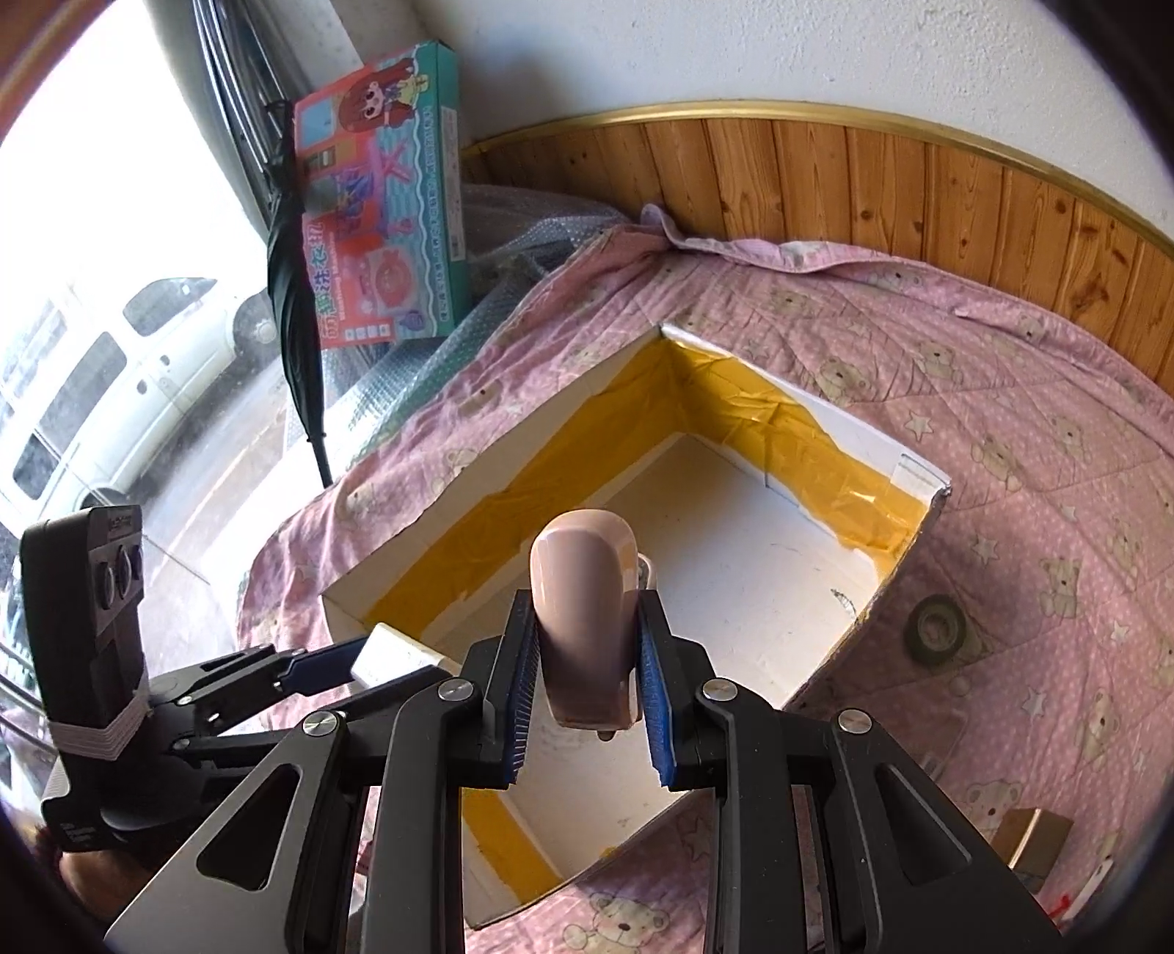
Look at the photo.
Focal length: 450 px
### Which is closer to where the photo was taken from, the toy carton or the white cardboard box?
the white cardboard box

### Checking: how far is the adapter from my camera right now?
16.5 centimetres

### In this image, which is closer: the pink stapler or the folded umbrella?
the pink stapler

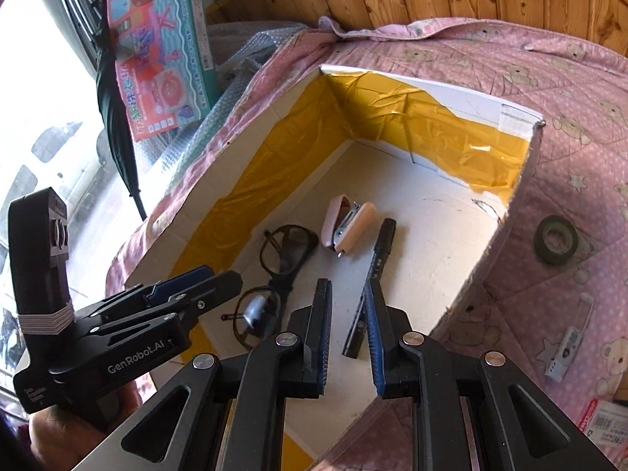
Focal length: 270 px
### Which is closer to where the photo was taken from, the stapler or the toy box?
the stapler

### Checking: how far is the marker from my camera right now?
24.9 centimetres

